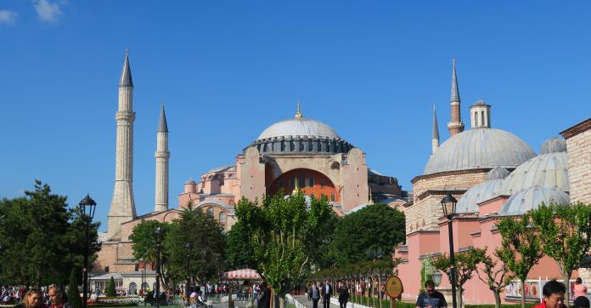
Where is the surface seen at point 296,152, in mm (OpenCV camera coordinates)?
(106, -106, 69000)

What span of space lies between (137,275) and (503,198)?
38061 millimetres

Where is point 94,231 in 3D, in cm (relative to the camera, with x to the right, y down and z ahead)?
(-806, 308, 3319)

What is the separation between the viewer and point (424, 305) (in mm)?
8641

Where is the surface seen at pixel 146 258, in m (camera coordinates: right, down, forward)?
(-10.46, 7.30, 58.03)

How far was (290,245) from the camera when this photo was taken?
22141 millimetres

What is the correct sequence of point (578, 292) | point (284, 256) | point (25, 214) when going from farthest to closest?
1. point (25, 214)
2. point (284, 256)
3. point (578, 292)

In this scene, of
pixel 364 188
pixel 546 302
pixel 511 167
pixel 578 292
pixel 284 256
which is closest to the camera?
pixel 546 302

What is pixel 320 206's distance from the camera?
74.2ft

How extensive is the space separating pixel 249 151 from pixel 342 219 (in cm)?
1554

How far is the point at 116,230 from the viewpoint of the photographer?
69438 millimetres

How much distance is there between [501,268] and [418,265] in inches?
473

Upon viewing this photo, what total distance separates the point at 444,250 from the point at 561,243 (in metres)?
12.9

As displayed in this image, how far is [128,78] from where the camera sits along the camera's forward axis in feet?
226

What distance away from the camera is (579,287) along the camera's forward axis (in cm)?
1248

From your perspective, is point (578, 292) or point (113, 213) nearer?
point (578, 292)

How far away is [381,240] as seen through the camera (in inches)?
1884

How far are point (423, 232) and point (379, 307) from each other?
8972 mm

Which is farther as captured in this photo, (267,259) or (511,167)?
(511,167)

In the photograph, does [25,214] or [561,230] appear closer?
[561,230]

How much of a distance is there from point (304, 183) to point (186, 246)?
105 ft

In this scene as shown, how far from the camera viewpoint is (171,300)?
119ft

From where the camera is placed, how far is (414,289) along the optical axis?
33.6m
